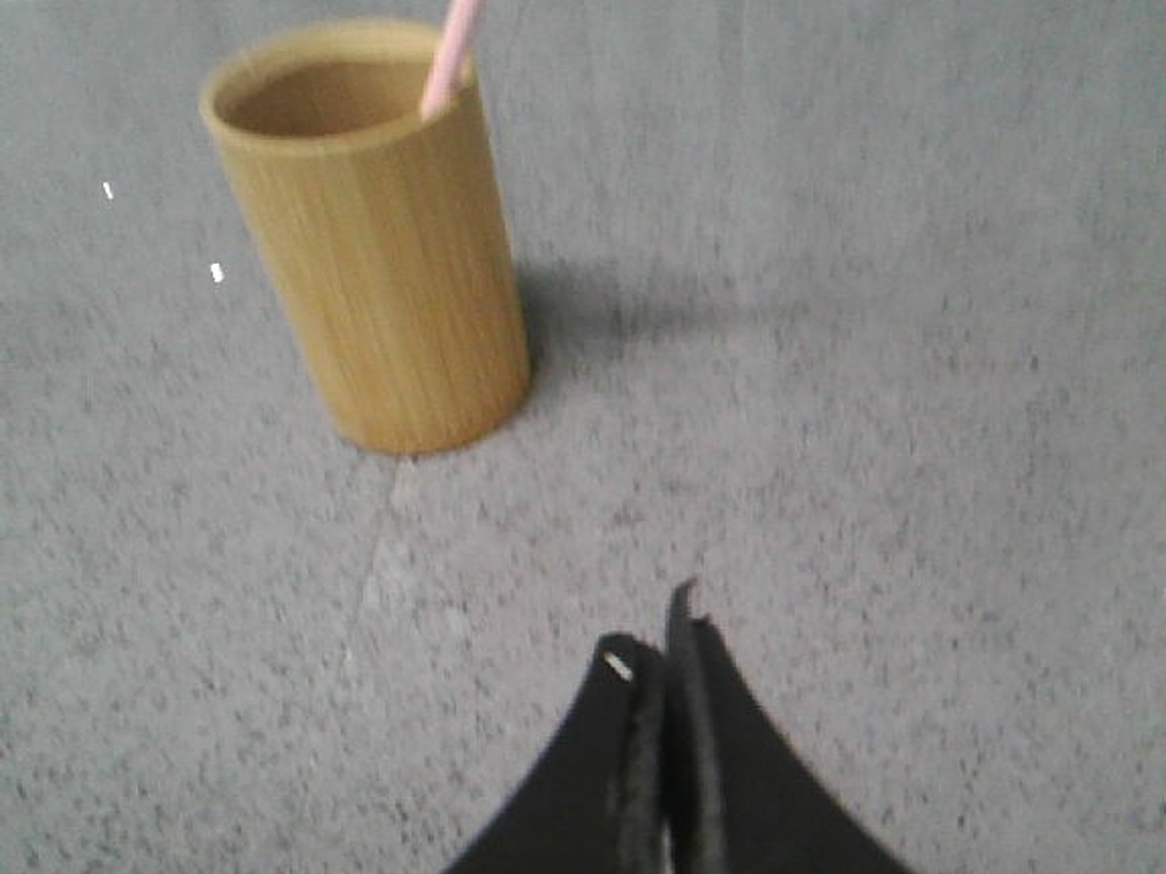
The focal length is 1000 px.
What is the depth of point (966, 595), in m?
0.31
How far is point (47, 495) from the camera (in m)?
0.37
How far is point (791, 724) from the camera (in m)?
0.29
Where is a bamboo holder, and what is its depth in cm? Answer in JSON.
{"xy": [372, 201], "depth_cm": 28.9}
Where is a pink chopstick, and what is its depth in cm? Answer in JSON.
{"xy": [471, 9], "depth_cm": 27.4}
